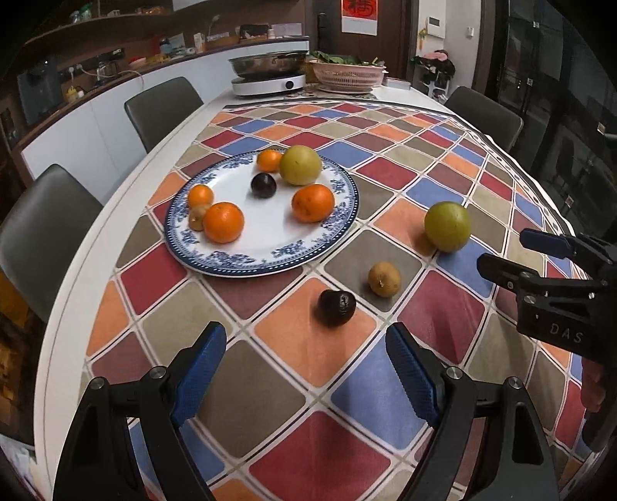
Estimate the distance between the camera and the checked cloth at (346,385). Use millimeters. Use a full sentence.
The z-distance from the camera to the checked cloth at (346,385) is 143 millimeters.
Estimate the distance between the camera and the green-yellow round fruit at (300,165). Use millimeters. Use a full sentence.
The z-distance from the camera to the green-yellow round fruit at (300,165) is 242 millimeters.
Estimate the distance between the camera and the small brown fruit at (197,218). Use millimeters. Use a full sentence.
The z-distance from the camera to the small brown fruit at (197,218) is 217 millimeters.
Estimate the distance between the camera and the large green fruit at (447,227). Use millimeters. Use a full sentence.
The z-distance from the camera to the large green fruit at (447,227) is 183 millimeters.
Estimate the distance between the camera and the blue-and-white plate at (270,256). Use millimeters. Use a full sentence.
The z-distance from the camera to the blue-and-white plate at (270,256) is 200 millimeters.
